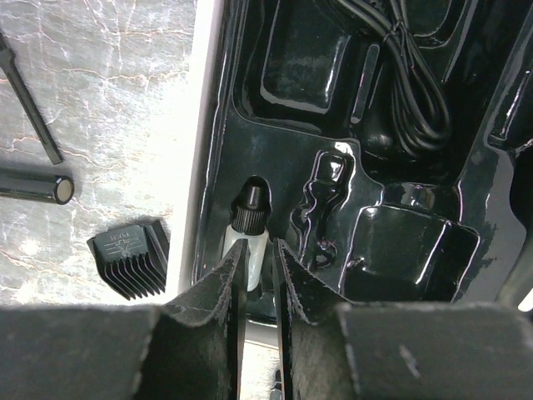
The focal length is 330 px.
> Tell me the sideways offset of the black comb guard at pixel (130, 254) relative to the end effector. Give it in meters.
left 0.084
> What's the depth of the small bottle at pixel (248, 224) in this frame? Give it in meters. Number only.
0.146
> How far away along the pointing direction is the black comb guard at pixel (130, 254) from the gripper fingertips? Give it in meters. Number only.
0.028
